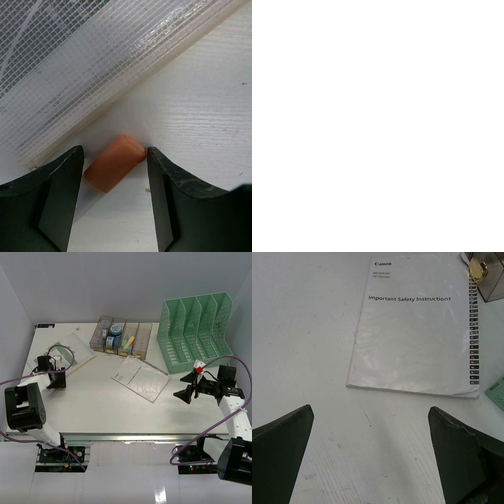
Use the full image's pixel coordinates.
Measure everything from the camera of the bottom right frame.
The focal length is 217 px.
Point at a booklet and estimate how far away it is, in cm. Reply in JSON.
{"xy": [415, 335], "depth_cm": 32.9}
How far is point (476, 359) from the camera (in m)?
0.299
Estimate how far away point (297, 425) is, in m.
0.123
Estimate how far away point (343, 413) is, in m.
0.300
